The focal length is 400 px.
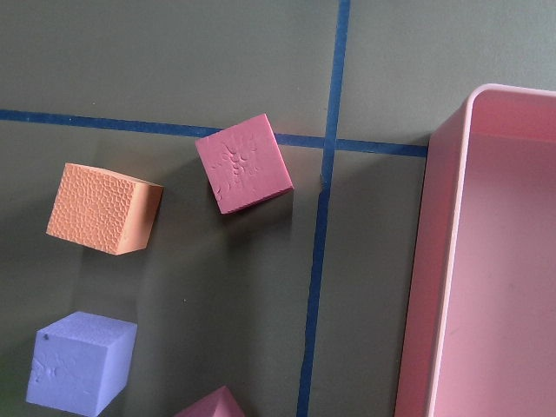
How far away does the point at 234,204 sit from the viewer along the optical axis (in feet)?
1.03

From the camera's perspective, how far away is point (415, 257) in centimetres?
35.7

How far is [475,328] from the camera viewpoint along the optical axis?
356 mm

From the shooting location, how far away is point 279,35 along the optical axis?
36.7 cm

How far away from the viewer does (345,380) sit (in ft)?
1.20

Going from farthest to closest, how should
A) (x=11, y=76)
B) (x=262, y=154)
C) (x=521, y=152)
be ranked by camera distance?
1. (x=11, y=76)
2. (x=521, y=152)
3. (x=262, y=154)

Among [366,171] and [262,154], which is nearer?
[262,154]

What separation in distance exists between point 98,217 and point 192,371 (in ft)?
0.55

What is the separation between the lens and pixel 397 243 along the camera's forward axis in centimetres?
36.3

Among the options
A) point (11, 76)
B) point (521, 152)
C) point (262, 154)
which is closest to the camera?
point (262, 154)

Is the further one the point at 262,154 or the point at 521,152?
the point at 521,152

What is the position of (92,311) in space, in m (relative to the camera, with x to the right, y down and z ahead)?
(-0.177, 0.099, 0.380)

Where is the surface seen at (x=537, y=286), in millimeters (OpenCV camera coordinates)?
(228, 70, 353)

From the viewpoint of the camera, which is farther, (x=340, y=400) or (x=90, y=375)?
(x=340, y=400)

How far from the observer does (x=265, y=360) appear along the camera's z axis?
371 mm

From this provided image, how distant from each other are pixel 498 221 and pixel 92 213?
343mm

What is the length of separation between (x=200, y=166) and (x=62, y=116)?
0.462ft

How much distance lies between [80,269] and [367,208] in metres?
0.28

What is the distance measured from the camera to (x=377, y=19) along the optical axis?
36.2cm

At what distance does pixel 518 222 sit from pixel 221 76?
0.974 feet

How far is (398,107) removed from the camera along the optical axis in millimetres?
362

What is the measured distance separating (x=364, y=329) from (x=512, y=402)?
0.475 feet

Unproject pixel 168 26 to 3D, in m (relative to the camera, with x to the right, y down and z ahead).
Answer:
(-0.102, -0.168, 0.373)
